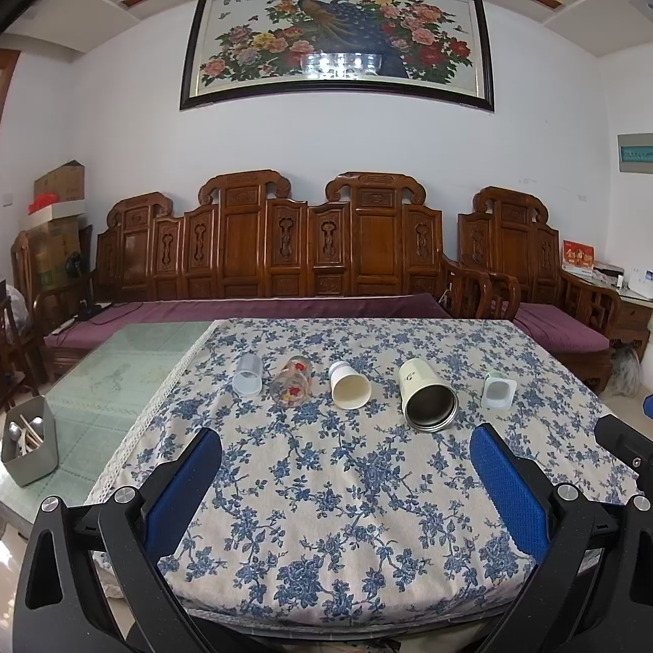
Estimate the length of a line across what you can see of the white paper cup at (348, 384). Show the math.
Actual size ≈ 7.1 cm
Endpoints: (330, 387), (369, 382)
Apparent size = √((369 - 330)² + (387 - 382)²) = 39 px
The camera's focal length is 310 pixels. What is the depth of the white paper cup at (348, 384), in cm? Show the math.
Depth = focal length × actual size / apparent size = 310 × 7.1 / 39 = 56.4 cm
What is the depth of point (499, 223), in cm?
150.6
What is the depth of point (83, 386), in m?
0.55
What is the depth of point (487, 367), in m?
0.69
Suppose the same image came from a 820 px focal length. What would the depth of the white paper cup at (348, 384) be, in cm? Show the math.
Depth = focal length × actual size / apparent size = 820 × 7.1 / 39 = 149.3 cm
